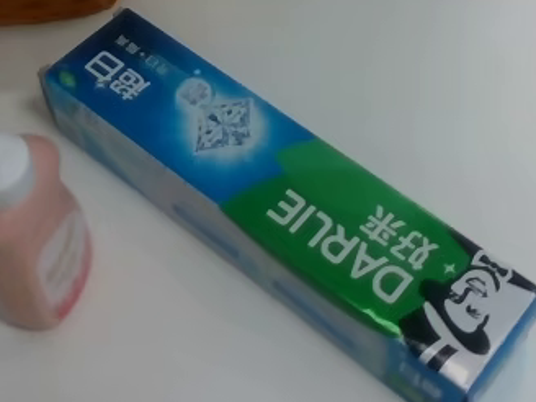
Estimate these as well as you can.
**Where should a text box go to avoid covering the pink bottle at (23,229), right or left? Return JSON.**
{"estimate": "right"}

**If a grasp were aimed at the exact centre of this view, on which side of the pink bottle at (23,229) would the gripper close, right or left? Return JSON.**
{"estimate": "right"}

